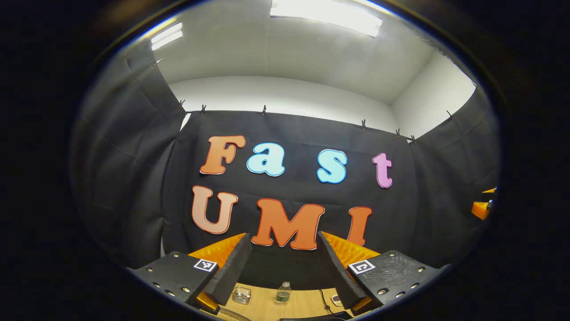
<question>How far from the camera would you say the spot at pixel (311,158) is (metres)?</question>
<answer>roughly 0.75 metres</answer>
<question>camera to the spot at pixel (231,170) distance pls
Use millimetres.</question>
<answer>roughly 744 millimetres</answer>
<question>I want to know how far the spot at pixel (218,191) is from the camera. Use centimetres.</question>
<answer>roughly 69 centimetres</answer>
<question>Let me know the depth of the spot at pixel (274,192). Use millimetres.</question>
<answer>roughly 675 millimetres</answer>
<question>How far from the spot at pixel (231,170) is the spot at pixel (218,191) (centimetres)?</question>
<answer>roughly 15 centimetres</answer>
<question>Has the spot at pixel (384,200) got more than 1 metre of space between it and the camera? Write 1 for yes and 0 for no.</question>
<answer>0</answer>
